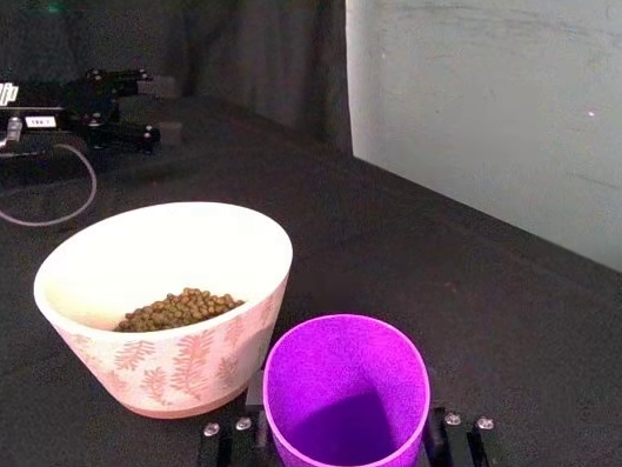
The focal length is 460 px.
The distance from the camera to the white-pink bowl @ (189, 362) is 214mm.
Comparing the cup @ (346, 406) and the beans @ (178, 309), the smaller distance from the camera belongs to the cup.
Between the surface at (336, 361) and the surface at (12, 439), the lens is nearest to the surface at (336, 361).
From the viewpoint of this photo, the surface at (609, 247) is 654mm away.
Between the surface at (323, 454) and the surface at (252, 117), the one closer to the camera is the surface at (323, 454).
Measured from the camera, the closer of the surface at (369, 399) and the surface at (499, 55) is the surface at (369, 399).
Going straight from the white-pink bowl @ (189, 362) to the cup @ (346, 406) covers 81mm.
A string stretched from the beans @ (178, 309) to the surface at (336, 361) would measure 167mm.
